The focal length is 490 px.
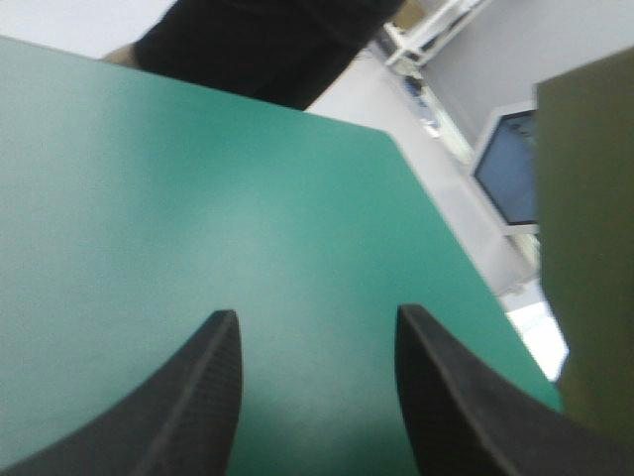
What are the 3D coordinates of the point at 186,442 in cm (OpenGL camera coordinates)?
(-1.9, -3.5, -7.6)

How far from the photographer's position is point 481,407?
74mm

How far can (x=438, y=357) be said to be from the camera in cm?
9.0

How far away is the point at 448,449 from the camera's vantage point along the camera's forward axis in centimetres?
8.1

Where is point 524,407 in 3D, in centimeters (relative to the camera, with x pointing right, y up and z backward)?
(3.2, -2.9, -7.4)

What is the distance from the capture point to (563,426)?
0.224 feet

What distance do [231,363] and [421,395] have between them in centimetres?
4.0

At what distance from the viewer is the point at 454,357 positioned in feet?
0.295

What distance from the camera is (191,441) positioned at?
7.9 cm

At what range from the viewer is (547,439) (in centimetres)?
6.5

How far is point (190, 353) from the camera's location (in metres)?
0.095

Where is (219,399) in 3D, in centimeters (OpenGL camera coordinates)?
(-1.8, -3.6, -9.7)

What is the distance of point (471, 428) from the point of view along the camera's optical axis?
2.72 inches
